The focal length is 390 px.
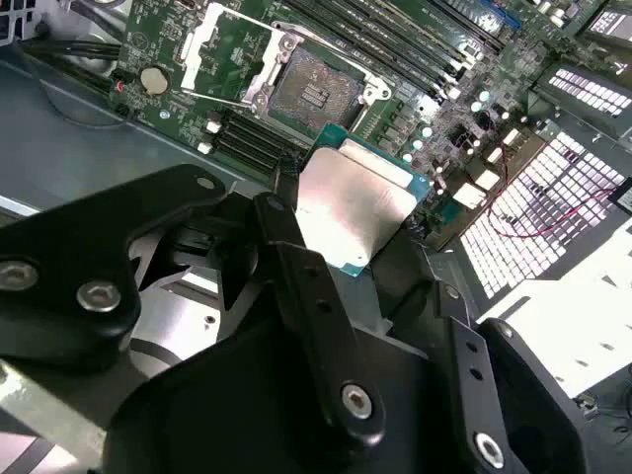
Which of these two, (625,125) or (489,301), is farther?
(489,301)

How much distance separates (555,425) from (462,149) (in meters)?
0.28

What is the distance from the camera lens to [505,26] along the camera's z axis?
27.3 centimetres

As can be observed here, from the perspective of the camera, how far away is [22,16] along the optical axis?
10.68 inches

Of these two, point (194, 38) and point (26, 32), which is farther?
point (26, 32)

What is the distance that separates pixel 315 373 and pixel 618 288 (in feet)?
1.63

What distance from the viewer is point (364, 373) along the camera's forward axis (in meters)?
0.07

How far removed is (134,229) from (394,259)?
93 mm

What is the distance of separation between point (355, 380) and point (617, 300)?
505 millimetres

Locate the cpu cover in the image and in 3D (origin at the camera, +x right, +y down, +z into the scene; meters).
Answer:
(226, 53), at (-0.065, -0.135, 0.291)

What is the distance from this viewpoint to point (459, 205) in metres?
0.35

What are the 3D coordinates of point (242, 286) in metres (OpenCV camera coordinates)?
(-0.018, 0.013, 0.099)

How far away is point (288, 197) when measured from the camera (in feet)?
0.41

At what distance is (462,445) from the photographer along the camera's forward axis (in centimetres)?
6.4

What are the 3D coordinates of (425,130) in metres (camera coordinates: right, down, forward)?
(0.088, -0.083, 0.312)

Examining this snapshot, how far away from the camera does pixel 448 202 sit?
1.160ft

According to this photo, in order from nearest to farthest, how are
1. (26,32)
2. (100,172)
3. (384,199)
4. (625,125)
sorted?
1. (384,199)
2. (625,125)
3. (100,172)
4. (26,32)

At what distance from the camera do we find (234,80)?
30.1 centimetres
